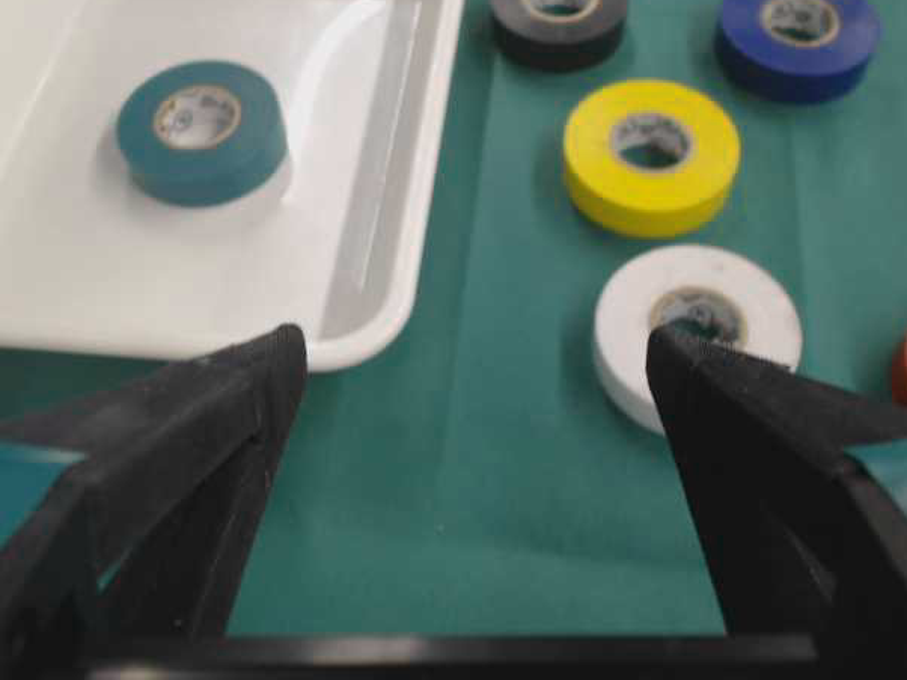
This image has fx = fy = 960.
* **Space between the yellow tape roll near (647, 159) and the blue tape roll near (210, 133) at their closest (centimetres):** 12.3 cm
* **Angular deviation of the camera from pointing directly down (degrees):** 31°
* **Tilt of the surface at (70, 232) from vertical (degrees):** 89°
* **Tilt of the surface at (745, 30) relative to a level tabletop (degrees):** 3°
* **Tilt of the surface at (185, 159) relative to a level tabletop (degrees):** 5°
